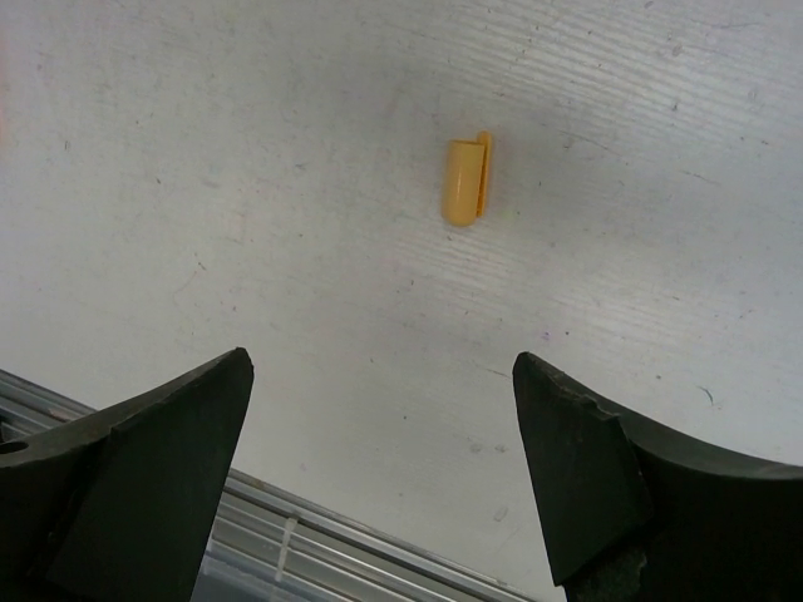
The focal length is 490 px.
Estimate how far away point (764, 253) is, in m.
0.227
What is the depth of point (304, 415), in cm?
33.5
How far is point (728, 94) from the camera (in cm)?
20.9
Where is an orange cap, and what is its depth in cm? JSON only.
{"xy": [469, 157], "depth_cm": 22.8}
